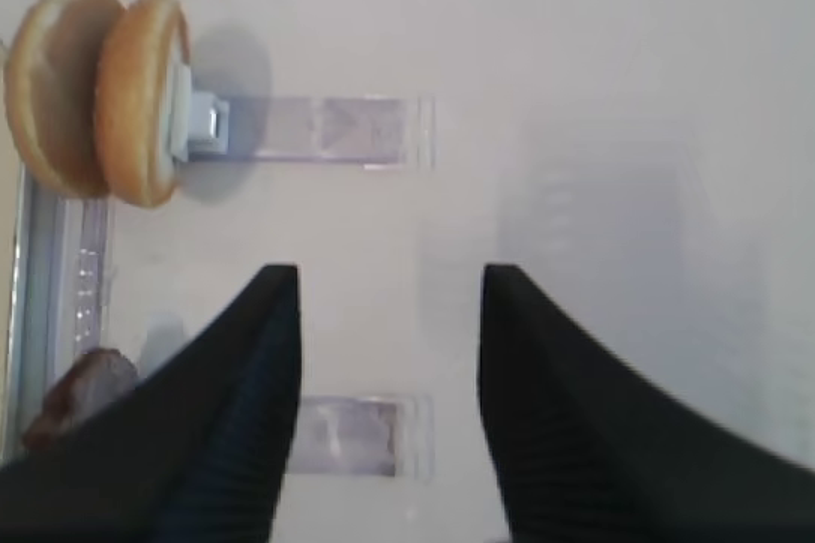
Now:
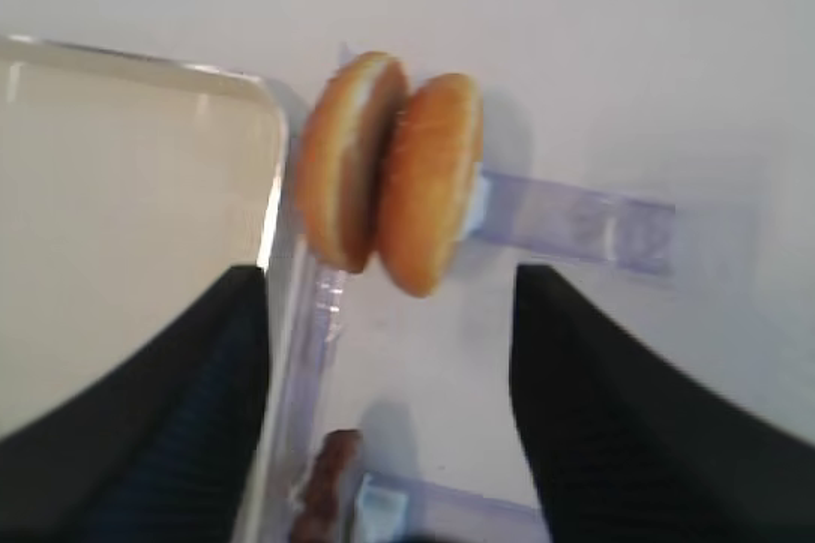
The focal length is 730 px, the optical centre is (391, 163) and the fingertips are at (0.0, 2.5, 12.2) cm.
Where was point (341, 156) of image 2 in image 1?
[31, 73]
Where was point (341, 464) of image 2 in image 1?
[81, 373]
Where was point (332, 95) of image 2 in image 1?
[26, 23]
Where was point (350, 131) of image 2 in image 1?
[38, 49]
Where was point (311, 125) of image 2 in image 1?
[10, 57]
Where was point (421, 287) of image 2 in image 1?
[136, 191]
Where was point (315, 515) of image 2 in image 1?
[49, 413]
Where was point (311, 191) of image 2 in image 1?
[15, 115]
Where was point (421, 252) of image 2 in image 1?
[123, 153]
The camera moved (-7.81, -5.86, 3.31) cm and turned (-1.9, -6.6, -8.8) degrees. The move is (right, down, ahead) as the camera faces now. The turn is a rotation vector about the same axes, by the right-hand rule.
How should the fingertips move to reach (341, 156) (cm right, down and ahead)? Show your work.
In image 1: (31, 73)
Lens distortion: small
Without the rotation = (31, 73) rotated by (1.9, 6.6, 8.8) degrees = (147, 8)
Disparity in x = 147 - 341 = -194 px
Pixels from centre = 147 - 391 = -244 px
Depth = (focal length * move right - pixels from centre * move ahead) / disparity = (730 * (-7.81) - (-244) * 3.31) / (-194) = (-5701.3 - (-807.64)) / (-194) = -4893.66 / (-194) = 25.2 cm
Right of the camera = (x - centre x) * depth / focal length = (341 - 391) * 25.2 / 730 = -1.7 cm
Down from the camera = (y - centre y) * depth / focal length = (156 - 163) * 25.2 / 730 = -0.2 cm
Offset = (right, down, depth) - fingertips = (-1.7, -0.2, 25.2) - (0.0, 2.5, 12.2) = (-1.7, -2.7, 13.0) cm
Between the fingers? no
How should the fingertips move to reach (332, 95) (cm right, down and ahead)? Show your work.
In image 1: (26, 23)
Lens distortion: small
Without the rotation = (26, 23) rotated by (1.9, 6.6, 8.8) degrees = (149, -41)
Disparity in x = 149 - 332 = -183 px
Pixels from centre = 149 - 391 = -242 px
Depth = (focal length * move right - pixels from centre * move ahead) / disparity = (730 * (-7.81) - (-242) * 3.31) / (-183) = (-5701.3 - (-801.02)) / (-183) = -4900.28 / (-183) = 26.8 cm
Right of the camera = (x - centre x) * depth / focal length = (332 - 391) * 26.8 / 730 = -2.2 cm
Down from the camera = (y - centre y) * depth / focal length = (95 - 163) * 26.8 / 730 = -2.5 cm
Offset = (right, down, depth) - fingertips = (-2.2, -2.5, 26.8) - (0.0, 2.5, 12.2) = (-2.2, -5.0, 14.6) cm
Between the fingers? no
